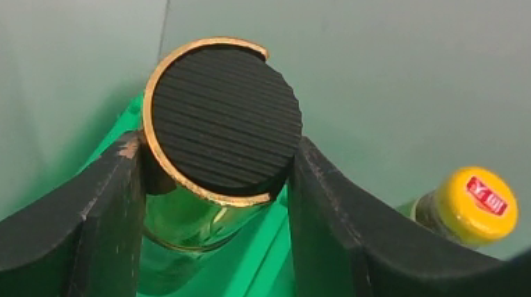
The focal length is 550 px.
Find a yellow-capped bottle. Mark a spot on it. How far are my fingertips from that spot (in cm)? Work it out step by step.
Where the fingertips would meet: pixel (216, 148), depth ≈ 14.9 cm
Yellow-capped bottle: pixel (471, 210), depth ≈ 23.0 cm
Ahead = object depth - fingertip depth = 23.0 - 14.9 = 8.1 cm
Right of the fingertips ≈ 10.8 cm
Down from the fingertips ≈ 3.6 cm
Distance = √(ahead² + right² + down²) = √(8.1² + 10.8² + 3.6²) = 14.0 cm
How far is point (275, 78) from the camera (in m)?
0.14
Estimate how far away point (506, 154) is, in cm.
32.4
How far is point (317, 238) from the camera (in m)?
0.08
